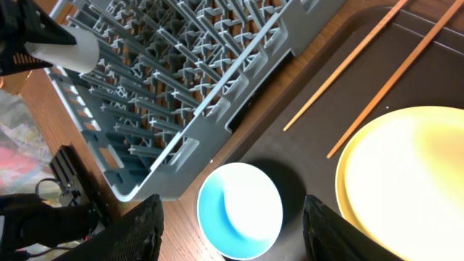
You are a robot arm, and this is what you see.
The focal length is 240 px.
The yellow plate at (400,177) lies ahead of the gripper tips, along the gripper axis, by 153 millimeters.
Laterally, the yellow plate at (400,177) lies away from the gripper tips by 197 millimeters right.
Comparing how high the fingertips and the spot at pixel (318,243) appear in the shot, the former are higher.
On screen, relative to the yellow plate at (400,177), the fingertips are lower.
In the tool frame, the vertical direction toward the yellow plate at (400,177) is down.
